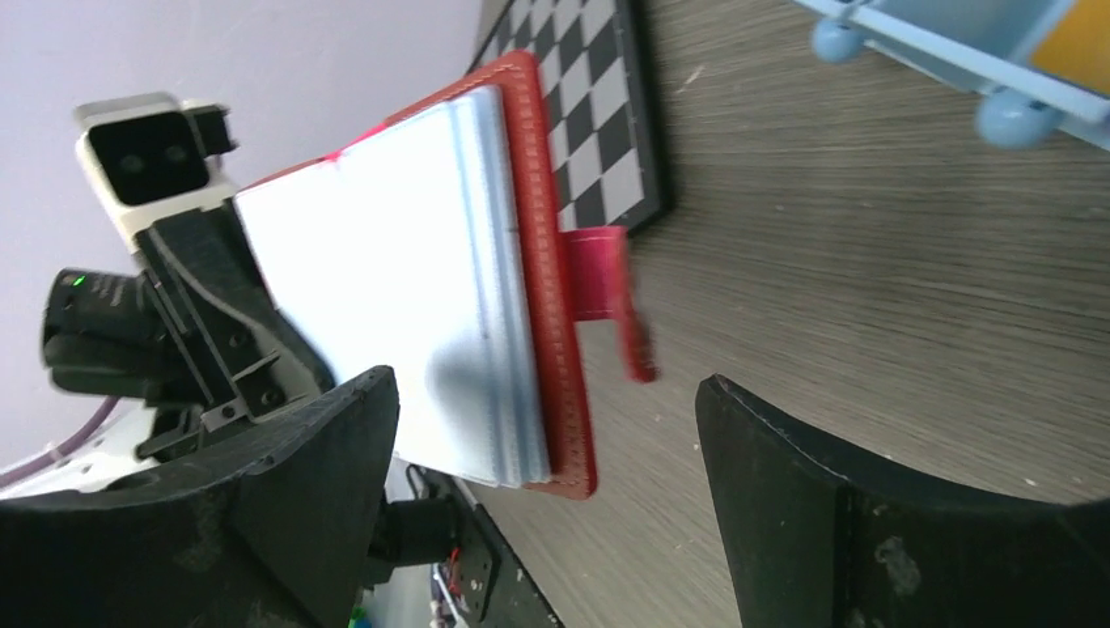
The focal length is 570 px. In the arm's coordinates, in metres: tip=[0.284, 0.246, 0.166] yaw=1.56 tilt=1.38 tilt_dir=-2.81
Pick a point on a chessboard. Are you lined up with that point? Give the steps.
Chessboard: pixel (580, 33)
Spot straight below the gripper: (546, 379)
Offset right in the image ≈ -0.156 m, after correcting for the viewing angle (in raw pixels, the point is right of the landing spot)
Offset up in the image ≈ 0.293 m
Image right, in the arm's axes = (cos(yaw), sin(yaw)) = (cos(1.56), sin(1.56)) = (0.011, 1.000)
Image up, in the arm's axes = (-sin(yaw), cos(yaw)) = (-1.000, 0.011)
Move = offset right × image right + offset up × image up = -0.156 × (0.011, 1.000) + 0.293 × (-1.000, 0.011) = (-0.295, -0.153) m
Target = tip + move = (0.284, 0.246) + (-0.295, -0.153) = (-0.011, 0.093) m
Distance to move = √((-0.295)² + (-0.153)²) = 0.332 m
Lined up (within 0.02 m)? 0.332 ≥ 0.02, so no
